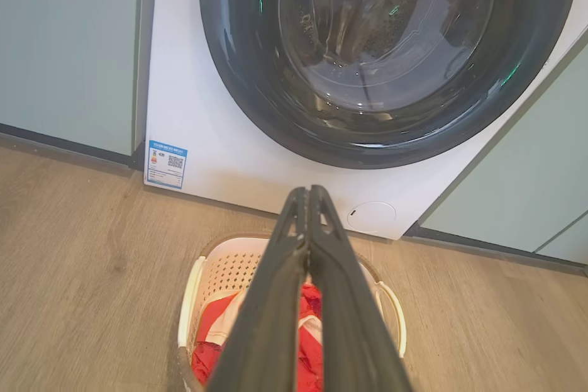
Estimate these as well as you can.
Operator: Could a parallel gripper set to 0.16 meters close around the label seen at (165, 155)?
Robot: yes
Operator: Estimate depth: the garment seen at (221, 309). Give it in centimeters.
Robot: 48.3 centimeters
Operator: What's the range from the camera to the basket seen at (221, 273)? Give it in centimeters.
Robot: 50.3 centimeters
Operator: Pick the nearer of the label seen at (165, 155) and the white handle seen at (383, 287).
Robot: the white handle
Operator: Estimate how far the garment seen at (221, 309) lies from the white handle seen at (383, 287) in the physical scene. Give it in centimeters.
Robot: 25.9 centimeters
